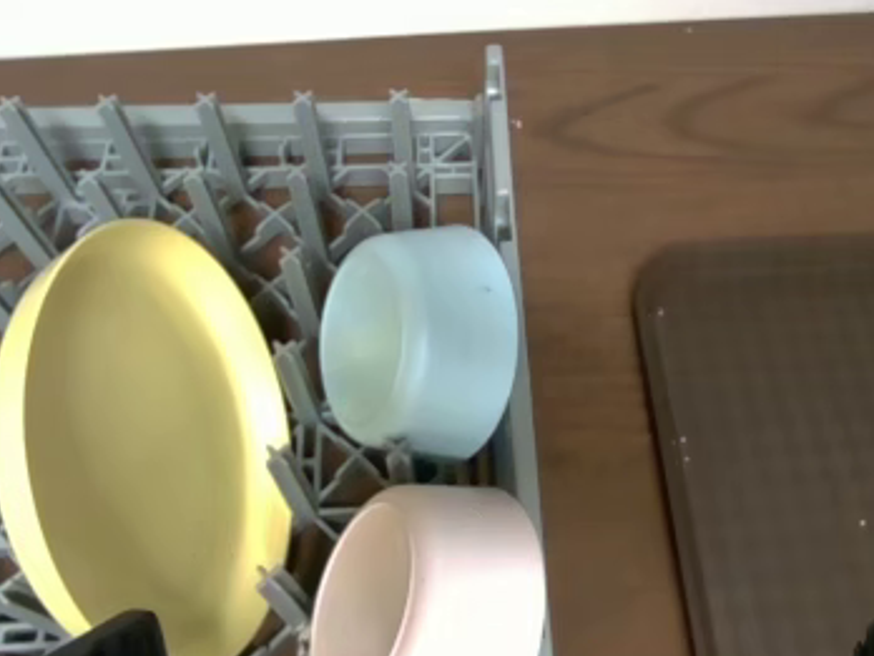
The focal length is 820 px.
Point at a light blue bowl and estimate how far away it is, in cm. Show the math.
Position in the image: (420, 345)
Opposite edges: (419, 229), (419, 453)
Apparent size = 453 − 229 = 224 px
Actual size ≈ 10.2 cm
Depth = focal length × actual size / apparent size = 820 × 10.2 / 224 = 37.3 cm
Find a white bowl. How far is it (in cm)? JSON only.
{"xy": [433, 619], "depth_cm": 29.3}
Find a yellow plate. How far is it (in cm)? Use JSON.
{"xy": [129, 441], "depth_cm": 33.5}
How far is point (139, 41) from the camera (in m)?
0.584
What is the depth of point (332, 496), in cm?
43.4
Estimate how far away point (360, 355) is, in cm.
38.2
